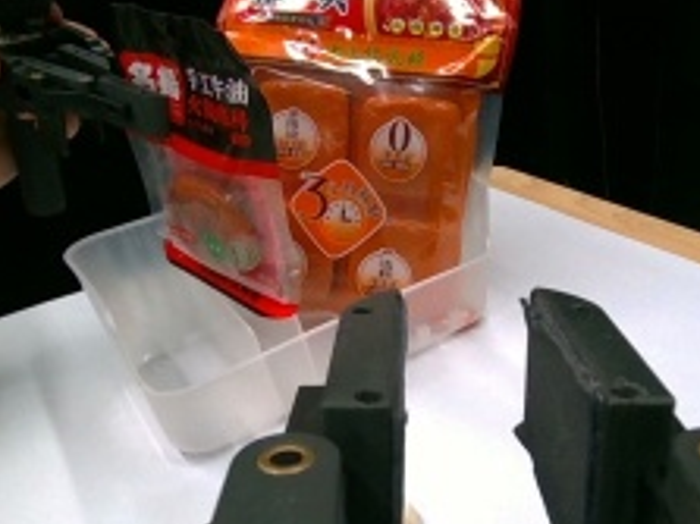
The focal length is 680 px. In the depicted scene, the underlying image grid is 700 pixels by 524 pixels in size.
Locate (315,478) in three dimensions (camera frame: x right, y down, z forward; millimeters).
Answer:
(-3, 21, 65)

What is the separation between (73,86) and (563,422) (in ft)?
1.137

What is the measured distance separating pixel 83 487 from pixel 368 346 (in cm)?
33.3

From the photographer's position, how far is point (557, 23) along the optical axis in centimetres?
147.0

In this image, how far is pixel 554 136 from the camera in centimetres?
158.2

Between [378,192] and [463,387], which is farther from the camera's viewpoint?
[378,192]

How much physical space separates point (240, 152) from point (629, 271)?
296 mm

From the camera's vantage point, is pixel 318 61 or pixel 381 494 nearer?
pixel 381 494

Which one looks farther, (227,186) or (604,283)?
(604,283)

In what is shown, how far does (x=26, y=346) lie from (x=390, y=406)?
505mm

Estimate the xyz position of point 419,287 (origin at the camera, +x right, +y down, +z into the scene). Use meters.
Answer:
(0.041, 0.015, 0.394)

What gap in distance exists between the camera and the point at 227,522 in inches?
2.34

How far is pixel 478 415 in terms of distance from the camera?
362 millimetres

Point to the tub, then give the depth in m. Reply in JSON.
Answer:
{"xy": [193, 346], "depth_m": 0.476}

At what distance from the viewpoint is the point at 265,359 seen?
1.171ft

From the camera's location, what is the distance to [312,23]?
0.423m

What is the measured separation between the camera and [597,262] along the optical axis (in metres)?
0.491

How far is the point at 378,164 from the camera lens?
422 millimetres
